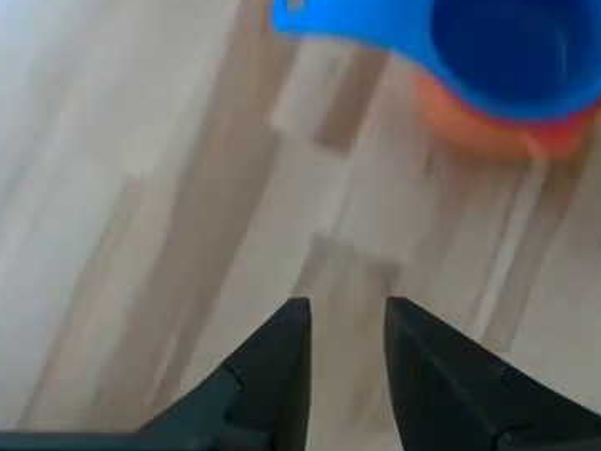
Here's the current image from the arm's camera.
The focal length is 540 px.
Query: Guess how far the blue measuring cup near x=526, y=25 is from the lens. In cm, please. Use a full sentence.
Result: The camera is separated from the blue measuring cup near x=526, y=25 by 23.9 cm.
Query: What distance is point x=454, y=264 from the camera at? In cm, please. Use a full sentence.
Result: The distance from the camera to point x=454, y=264 is 24.8 cm.
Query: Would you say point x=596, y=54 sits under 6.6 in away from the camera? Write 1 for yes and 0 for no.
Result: 0
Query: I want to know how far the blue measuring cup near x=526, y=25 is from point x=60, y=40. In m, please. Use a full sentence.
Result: A string stretched from the blue measuring cup near x=526, y=25 to point x=60, y=40 would measure 0.235 m.
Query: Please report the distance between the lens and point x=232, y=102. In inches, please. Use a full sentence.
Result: The camera is separated from point x=232, y=102 by 10.8 in.
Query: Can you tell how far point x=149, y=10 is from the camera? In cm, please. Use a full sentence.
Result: Relative to the camera, point x=149, y=10 sits at a depth of 28.8 cm.
